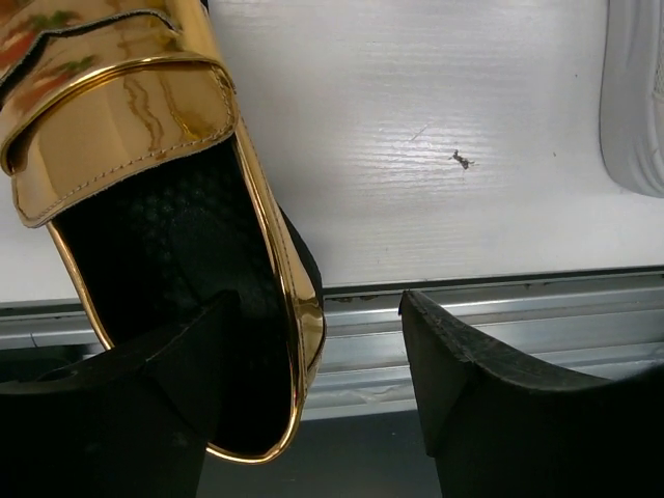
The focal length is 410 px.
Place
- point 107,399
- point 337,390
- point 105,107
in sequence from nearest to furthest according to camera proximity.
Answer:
point 107,399, point 105,107, point 337,390

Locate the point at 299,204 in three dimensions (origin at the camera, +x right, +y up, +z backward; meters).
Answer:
(-0.019, 0.026, -0.214)

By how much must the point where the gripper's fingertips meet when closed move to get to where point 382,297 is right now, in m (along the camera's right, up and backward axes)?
(0.034, -0.009, -0.096)

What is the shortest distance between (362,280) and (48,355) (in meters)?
0.19

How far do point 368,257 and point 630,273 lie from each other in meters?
0.17

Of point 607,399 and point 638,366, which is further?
point 638,366

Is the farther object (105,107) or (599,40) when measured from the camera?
(599,40)

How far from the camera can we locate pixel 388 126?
20.0 centimetres

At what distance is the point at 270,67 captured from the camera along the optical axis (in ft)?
0.60

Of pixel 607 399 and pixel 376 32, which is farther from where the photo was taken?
pixel 376 32

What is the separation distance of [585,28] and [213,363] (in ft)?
0.72

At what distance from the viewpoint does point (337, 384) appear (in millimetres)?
271

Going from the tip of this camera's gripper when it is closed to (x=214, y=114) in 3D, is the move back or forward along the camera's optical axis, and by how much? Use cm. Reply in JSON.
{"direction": "back", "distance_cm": 3.6}

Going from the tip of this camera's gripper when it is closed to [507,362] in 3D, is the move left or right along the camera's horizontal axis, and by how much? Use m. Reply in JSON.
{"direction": "right", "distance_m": 0.040}

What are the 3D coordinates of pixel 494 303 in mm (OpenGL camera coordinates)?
(100, -31, -254)

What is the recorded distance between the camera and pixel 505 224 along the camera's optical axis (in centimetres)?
23.3

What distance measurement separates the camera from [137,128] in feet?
0.36

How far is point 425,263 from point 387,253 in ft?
0.08

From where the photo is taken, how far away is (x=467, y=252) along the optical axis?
23.9cm

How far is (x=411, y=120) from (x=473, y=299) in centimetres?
11.7

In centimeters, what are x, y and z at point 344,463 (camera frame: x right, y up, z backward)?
(0.8, -16.0, -31.1)

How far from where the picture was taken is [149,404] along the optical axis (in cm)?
8.0

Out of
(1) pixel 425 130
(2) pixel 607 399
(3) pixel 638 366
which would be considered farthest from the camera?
(3) pixel 638 366

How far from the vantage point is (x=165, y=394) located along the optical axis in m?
0.09

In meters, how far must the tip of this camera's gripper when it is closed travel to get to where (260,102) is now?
0.10

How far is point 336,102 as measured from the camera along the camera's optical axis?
193 millimetres

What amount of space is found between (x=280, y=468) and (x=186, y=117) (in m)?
0.28
